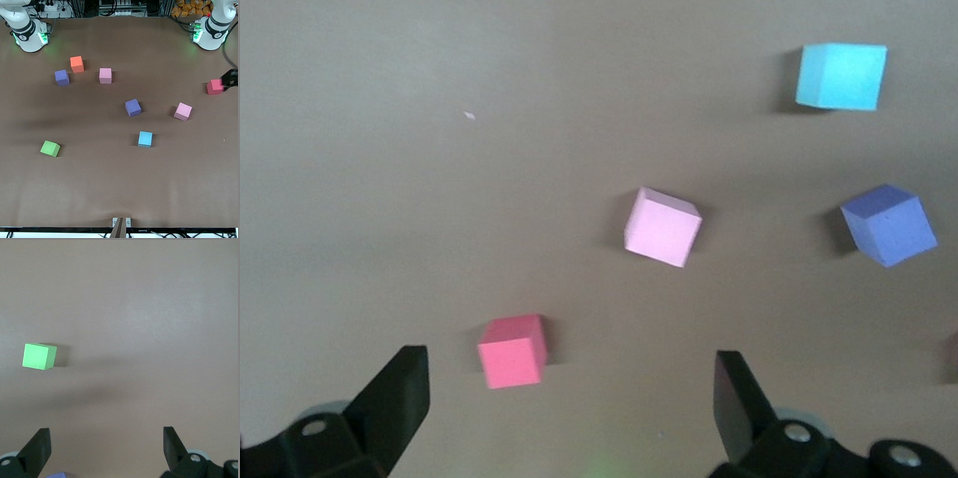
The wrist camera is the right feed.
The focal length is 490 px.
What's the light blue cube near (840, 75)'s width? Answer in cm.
Around 8.0 centimeters, I'd say.
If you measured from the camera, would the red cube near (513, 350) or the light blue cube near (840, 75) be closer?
Looks like the light blue cube.
